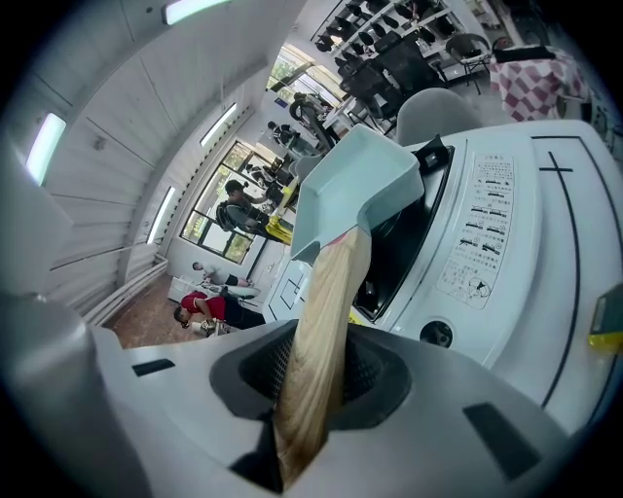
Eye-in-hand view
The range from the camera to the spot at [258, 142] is 354cm.
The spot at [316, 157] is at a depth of 175cm.
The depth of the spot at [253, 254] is 460cm.
